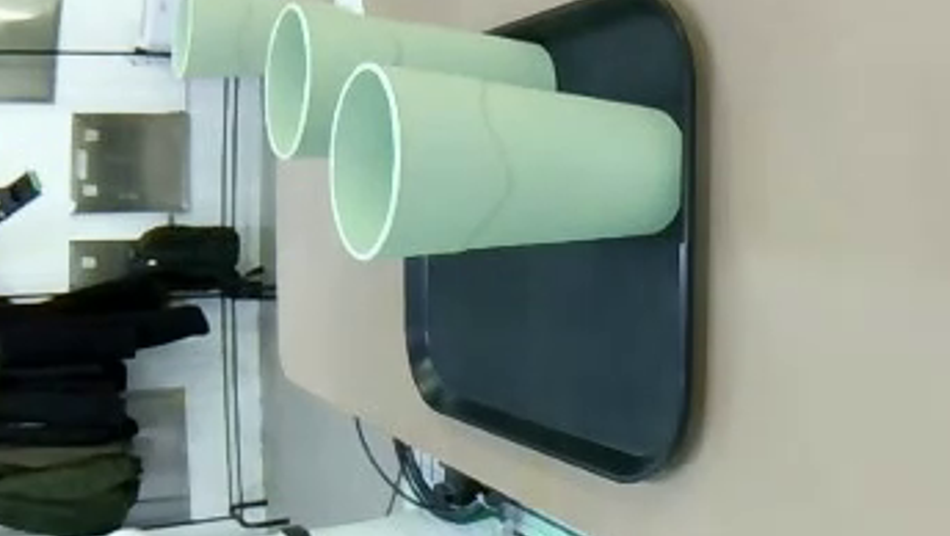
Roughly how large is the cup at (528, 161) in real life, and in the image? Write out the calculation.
Actual span: about 16.9 cm
Endpoints: (332, 161), (680, 161)
Span in pixels = 680 - 332 = 348 px
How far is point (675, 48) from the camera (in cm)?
49.5
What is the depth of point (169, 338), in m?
3.84
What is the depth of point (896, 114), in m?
0.39
